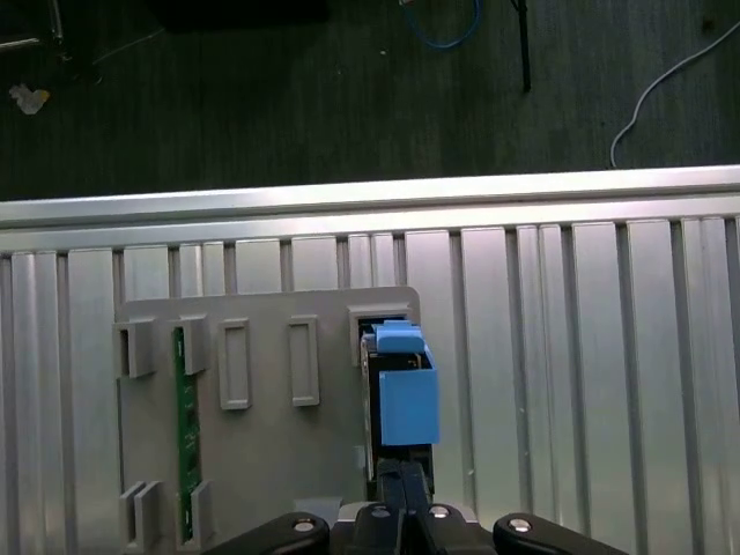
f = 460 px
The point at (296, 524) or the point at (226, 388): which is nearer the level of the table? The point at (226, 388).
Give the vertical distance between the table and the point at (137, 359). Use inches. Roughly 1.1 inches.
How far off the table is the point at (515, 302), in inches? Roughly 0.0 inches.
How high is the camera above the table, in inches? Roughly 12.6 inches.
